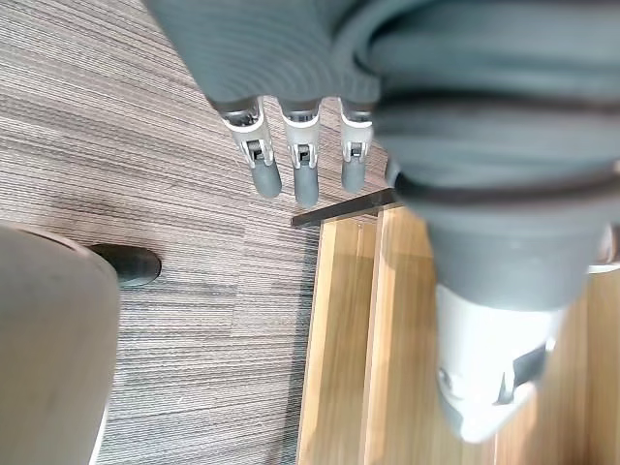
Find the real distance, not the image one, between the spot at pixel (387, 283) and the spot at pixel (281, 380). (in inches)
=> Approx. 14.1 in.
Find the depth of the spot at pixel (14, 279). (in inches)
=> Approx. 5.4 in.
Does the spot at pixel (504, 271) sit beyond the 2 in mark from the camera?
=> Yes.
Which is nearer to us in this shot, the spot at pixel (560, 386) or the spot at pixel (387, 283)?
=> The spot at pixel (560, 386).
How far from the camera would you say the spot at pixel (244, 128) is (inches)?
=> Approx. 5.2 in.
please estimate depth for the spot at pixel (281, 380)
(in inches)
=> Approx. 24.2 in.
is the camera less than 9 in away from the spot at pixel (577, 356)
=> No.
Next, the distance between the spot at pixel (560, 386) and the spot at pixel (14, 279). (in inches)
=> Approx. 17.2 in.
